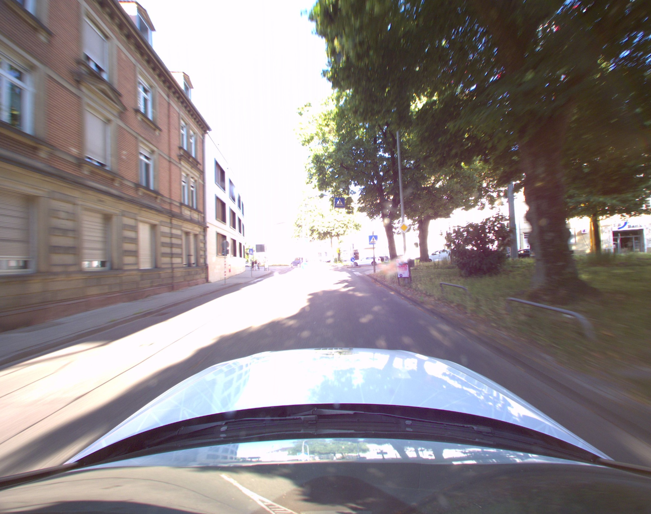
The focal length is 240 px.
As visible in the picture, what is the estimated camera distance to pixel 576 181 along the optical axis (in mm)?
7036

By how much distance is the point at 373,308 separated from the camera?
7.24 metres

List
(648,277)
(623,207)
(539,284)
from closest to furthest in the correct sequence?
(539,284), (648,277), (623,207)

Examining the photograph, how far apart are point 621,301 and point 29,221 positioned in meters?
14.0

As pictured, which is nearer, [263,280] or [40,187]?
[40,187]

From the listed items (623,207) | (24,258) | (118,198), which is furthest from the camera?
(623,207)

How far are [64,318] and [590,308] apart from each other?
1285 cm

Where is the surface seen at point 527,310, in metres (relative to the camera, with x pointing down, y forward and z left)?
(1.11, 4.96, -4.02)

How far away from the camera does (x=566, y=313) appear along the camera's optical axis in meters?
4.44

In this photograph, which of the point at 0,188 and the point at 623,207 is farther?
the point at 623,207

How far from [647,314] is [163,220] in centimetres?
1667

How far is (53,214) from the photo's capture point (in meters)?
7.23

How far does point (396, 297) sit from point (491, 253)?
4680 mm

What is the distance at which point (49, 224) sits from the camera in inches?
281

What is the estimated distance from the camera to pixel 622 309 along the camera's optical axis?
13.1 feet

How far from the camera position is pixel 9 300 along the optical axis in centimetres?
610

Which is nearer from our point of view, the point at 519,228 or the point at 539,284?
the point at 539,284

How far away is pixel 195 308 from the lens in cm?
858

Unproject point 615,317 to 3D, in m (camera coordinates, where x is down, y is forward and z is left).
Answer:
(0.98, 3.89, -4.56)

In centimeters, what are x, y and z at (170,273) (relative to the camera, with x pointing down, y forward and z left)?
(99, 1320, 864)

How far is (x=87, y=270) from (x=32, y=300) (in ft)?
5.95

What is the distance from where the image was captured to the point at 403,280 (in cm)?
1209

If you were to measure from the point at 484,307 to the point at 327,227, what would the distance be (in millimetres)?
38536
